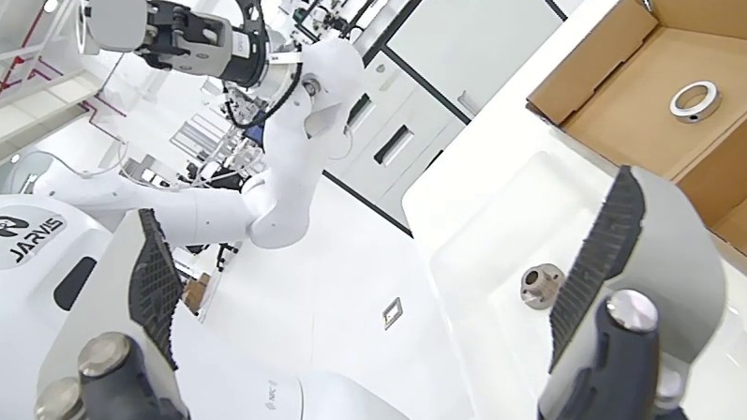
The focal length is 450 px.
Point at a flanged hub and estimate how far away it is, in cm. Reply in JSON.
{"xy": [542, 281], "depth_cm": 50.0}
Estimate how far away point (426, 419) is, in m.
1.532
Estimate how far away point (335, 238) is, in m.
3.295
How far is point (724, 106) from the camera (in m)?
0.464
